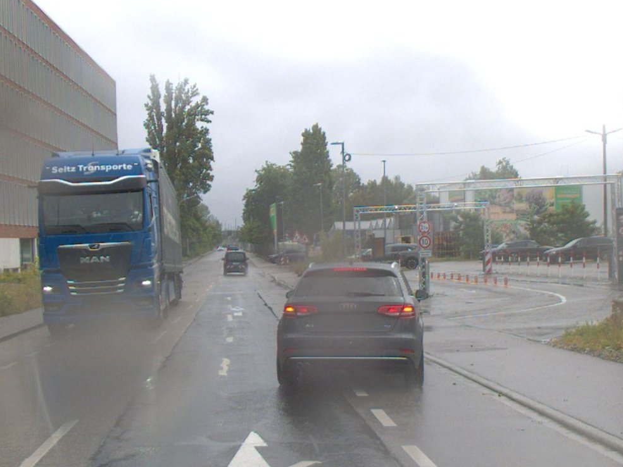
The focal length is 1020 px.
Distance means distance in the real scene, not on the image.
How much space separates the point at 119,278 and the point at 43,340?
2.03 m

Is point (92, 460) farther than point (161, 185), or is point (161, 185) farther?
point (161, 185)

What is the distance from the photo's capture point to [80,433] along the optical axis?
8970mm

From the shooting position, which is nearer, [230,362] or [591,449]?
[591,449]

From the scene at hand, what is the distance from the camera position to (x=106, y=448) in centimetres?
821

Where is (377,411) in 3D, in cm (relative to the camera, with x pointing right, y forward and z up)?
(63, 968, -162)

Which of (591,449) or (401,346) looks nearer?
(591,449)

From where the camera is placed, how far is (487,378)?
12374 mm

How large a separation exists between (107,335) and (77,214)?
3349 millimetres

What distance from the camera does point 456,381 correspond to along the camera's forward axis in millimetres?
12480

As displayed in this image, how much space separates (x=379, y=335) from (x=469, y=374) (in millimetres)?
2391

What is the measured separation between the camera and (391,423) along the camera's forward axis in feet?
30.4

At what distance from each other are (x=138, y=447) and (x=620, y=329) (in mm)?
10062

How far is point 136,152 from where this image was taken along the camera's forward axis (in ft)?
80.0

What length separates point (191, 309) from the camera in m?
30.8

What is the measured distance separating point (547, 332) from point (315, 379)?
331 inches

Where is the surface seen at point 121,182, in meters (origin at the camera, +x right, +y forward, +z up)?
(-4.18, 22.61, 1.07)

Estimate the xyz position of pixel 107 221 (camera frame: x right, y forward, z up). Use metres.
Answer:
(-4.46, 22.39, 0.25)

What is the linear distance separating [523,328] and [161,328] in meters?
7.92

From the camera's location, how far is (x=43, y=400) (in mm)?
11574

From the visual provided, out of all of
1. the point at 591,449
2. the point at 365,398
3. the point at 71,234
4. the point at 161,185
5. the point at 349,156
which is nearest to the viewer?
the point at 591,449

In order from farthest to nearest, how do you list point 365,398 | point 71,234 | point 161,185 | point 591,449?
point 161,185 > point 71,234 > point 365,398 > point 591,449

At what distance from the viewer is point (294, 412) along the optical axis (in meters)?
11.3
